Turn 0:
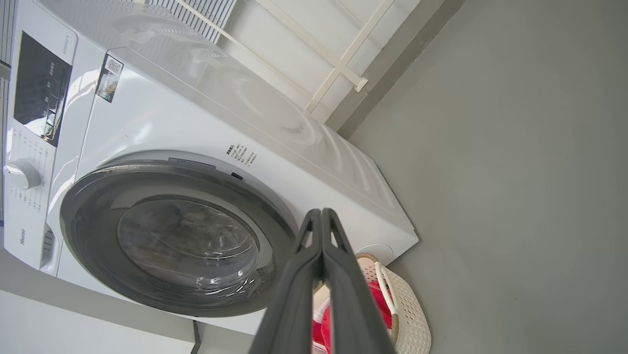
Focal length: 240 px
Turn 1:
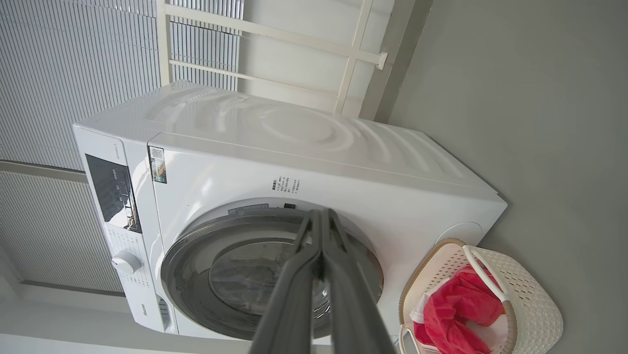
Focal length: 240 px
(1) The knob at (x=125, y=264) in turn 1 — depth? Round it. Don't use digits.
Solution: Forty-nine centimetres
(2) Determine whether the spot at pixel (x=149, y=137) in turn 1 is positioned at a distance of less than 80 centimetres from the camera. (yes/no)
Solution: Yes
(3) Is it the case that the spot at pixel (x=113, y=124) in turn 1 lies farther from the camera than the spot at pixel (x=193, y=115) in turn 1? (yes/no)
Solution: No
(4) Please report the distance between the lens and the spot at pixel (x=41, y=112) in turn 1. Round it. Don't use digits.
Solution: One hundred seven centimetres
